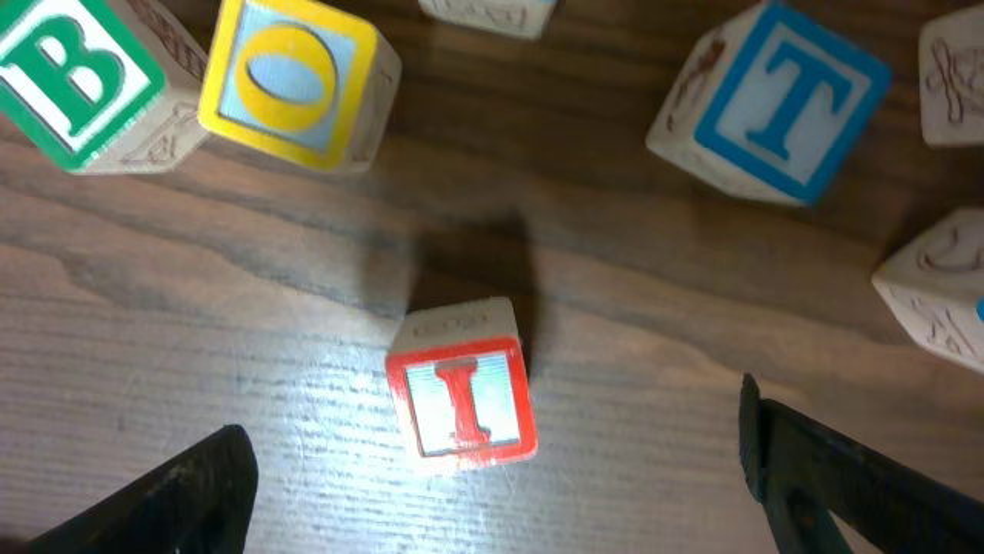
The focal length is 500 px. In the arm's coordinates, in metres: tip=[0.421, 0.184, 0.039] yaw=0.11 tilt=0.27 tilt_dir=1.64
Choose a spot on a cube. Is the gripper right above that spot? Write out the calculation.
Cube: at (777, 91)
Where the gripper would land: (485, 419)
Offset right in the picture: about 0.057 m
Offset up in the picture: about 0.070 m
Picture right, in the arm's axes = (cos(yaw), sin(yaw)) = (cos(0.11), sin(0.11)) = (0.994, 0.110)
Picture up, in the arm's axes = (-sin(yaw), cos(yaw)) = (-0.110, 0.994)
Move = offset right * picture right + offset up * picture up = 0.057 * (0.994, 0.110) + 0.070 * (-0.110, 0.994) = (0.049, 0.076) m
Target = tip + move = (0.421, 0.184) + (0.049, 0.076) = (0.470, 0.260) m
Length of the move = sqrt(0.049^2 + 0.076^2) = 0.090 m
Lined up (within 0.02 m)? 0.090 >= 0.02, so no
